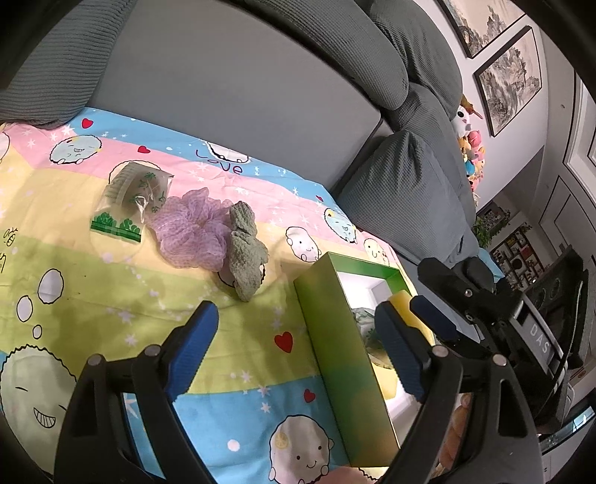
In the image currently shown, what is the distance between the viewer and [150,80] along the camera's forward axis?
0.293m

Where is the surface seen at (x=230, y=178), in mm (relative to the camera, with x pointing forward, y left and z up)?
(385, 123, 115)

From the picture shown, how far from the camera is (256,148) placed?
1.636 feet

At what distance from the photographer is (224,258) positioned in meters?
0.224

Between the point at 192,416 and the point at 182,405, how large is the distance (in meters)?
0.012

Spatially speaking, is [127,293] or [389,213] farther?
[389,213]

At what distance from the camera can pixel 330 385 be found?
0.220m

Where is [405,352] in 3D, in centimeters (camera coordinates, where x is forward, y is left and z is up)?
(7.6, -4.2, -4.3)

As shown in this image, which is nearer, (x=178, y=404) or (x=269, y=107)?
(x=178, y=404)

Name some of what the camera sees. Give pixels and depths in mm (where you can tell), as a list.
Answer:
- green box (328, 335): 240 mm
- cartoon-print cloth (112, 298): 147 mm
- purple mesh pouf (190, 231)
- green knitted cloth (246, 257): 218 mm
- grey sofa seat (231, 93): 393 mm

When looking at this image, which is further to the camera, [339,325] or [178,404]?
[339,325]

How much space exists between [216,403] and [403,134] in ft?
2.248

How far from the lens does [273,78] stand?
40.6 cm

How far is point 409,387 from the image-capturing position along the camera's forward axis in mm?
68

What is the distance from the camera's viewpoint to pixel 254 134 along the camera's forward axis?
1.563ft

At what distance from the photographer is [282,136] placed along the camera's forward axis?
0.506 meters

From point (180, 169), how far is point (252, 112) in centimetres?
22.5

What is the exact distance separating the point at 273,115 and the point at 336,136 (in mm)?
192
